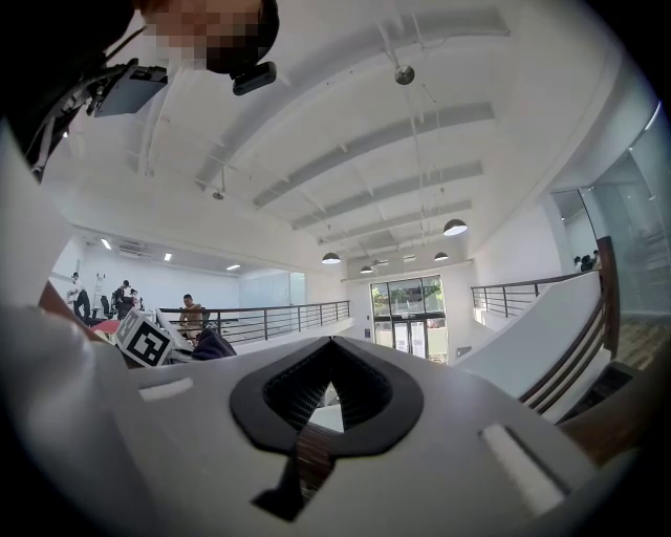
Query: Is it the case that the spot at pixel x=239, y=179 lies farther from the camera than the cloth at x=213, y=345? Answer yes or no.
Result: Yes.
